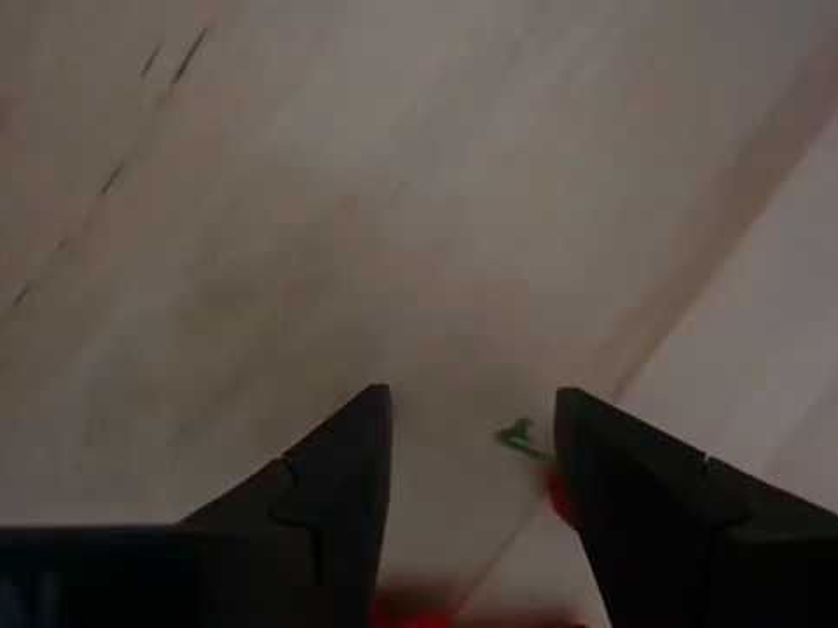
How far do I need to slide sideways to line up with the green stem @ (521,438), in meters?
Just about 0.01 m right.

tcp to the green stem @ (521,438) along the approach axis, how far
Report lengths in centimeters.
Roughly 1 cm ahead of the tips.

